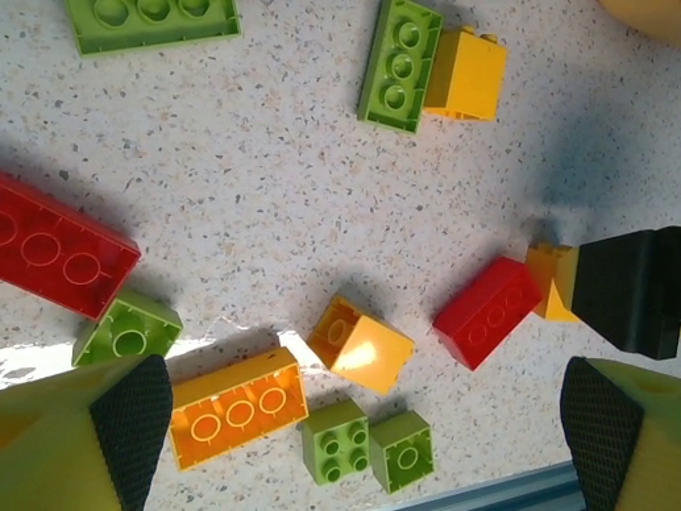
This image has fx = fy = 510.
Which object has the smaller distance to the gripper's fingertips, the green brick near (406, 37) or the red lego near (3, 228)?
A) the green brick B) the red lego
B) the red lego
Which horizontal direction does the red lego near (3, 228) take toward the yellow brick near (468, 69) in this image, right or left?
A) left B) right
B) right
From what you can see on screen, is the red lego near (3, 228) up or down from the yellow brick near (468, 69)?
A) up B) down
B) down
